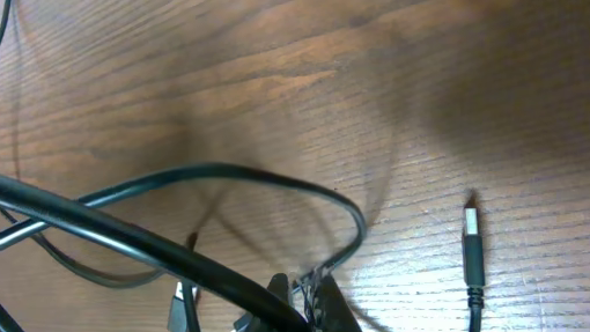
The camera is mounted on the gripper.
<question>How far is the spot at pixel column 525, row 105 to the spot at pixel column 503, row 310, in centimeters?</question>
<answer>Looks like 9.1 centimeters.</answer>
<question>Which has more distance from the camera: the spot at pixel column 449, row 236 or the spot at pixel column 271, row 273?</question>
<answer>The spot at pixel column 271, row 273 is further.</answer>
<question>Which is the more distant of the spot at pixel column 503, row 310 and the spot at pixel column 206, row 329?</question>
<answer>The spot at pixel column 206, row 329, by depth.</answer>
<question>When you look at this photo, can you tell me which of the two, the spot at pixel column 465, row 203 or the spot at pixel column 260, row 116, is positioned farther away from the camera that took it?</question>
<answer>The more distant is the spot at pixel column 260, row 116.</answer>
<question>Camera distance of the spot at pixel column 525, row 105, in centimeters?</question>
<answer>The spot at pixel column 525, row 105 sits about 16.4 centimeters away.</answer>
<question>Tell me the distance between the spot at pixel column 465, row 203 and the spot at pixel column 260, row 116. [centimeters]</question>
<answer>roughly 12.2 centimeters</answer>
